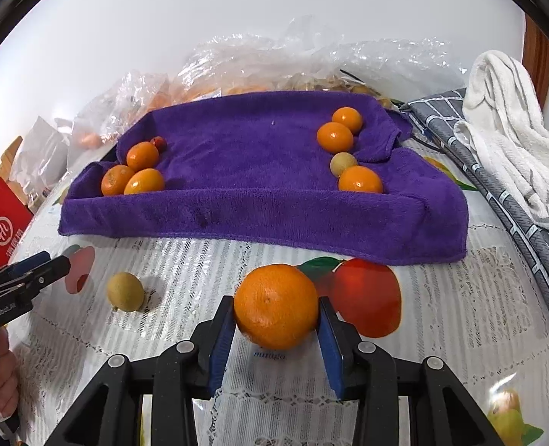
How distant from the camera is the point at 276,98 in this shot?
0.906 ft

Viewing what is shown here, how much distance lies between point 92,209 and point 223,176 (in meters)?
0.131

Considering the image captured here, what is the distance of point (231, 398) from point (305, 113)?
0.297m

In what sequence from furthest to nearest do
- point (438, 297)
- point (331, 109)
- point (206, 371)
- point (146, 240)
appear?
point (331, 109) > point (146, 240) > point (438, 297) > point (206, 371)

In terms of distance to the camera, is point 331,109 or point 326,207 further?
point 331,109

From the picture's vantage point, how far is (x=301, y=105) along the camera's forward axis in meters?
0.274

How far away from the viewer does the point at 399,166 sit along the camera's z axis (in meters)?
0.164

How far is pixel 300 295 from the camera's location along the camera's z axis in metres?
0.097

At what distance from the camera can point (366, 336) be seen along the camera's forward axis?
11.1 centimetres

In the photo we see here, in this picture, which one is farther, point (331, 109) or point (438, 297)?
point (331, 109)

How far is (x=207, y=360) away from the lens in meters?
0.068

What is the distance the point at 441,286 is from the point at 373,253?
54mm

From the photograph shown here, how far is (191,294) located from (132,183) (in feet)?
0.389

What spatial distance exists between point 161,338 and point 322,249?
0.387 feet

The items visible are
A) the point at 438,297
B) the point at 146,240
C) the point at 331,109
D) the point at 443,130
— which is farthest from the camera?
the point at 331,109

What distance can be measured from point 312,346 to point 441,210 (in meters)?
0.114

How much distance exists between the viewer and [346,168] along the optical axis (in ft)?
0.579

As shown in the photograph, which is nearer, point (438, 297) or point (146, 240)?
point (438, 297)

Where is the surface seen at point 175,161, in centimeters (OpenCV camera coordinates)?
(-11.1, -7.1, 24.4)

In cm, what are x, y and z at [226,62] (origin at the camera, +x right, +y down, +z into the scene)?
(-7.4, -25.2, 30.0)

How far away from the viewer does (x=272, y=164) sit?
0.214 meters

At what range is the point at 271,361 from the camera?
109 millimetres

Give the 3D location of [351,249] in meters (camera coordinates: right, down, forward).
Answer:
(0.049, 0.016, 0.143)
